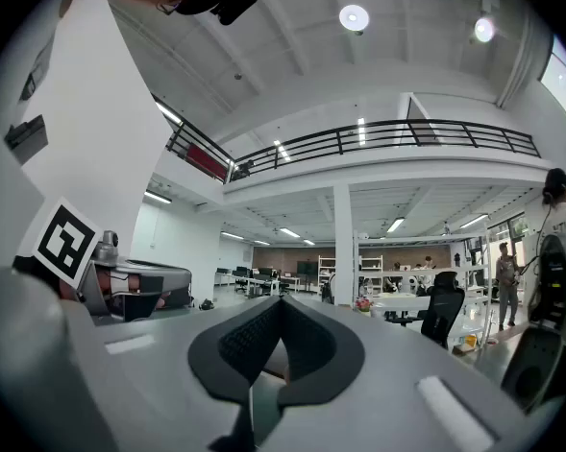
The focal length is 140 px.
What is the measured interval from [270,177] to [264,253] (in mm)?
4240

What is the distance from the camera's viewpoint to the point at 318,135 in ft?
8.045

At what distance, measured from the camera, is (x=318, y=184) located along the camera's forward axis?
2004mm

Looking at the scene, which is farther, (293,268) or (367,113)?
(293,268)

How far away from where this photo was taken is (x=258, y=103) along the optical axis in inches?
130.80

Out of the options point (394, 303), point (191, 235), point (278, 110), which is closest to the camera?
point (394, 303)

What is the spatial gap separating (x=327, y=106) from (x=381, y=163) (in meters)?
3.559

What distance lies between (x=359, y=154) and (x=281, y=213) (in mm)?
2429

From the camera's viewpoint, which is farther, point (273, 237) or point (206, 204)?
point (273, 237)

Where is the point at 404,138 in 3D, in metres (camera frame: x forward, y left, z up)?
(1.800, -2.039, 1.488)

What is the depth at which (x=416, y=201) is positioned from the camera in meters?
2.135

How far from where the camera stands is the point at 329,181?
1.941 m

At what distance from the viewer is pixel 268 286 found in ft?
17.113

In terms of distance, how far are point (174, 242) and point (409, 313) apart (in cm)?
520.0

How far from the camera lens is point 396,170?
60.65 inches

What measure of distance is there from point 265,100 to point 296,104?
1066 mm

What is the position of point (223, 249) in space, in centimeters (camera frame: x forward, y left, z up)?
(549.9, 237.3, -91.4)

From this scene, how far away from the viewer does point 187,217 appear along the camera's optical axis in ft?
11.008

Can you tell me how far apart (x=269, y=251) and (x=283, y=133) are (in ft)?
15.459

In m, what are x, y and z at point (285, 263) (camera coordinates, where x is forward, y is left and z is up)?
(6.335, -0.127, -1.672)

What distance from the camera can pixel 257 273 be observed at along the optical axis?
5.371 metres

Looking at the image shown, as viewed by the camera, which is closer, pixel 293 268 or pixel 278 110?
pixel 278 110

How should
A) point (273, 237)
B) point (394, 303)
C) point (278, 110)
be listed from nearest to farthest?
point (394, 303), point (278, 110), point (273, 237)
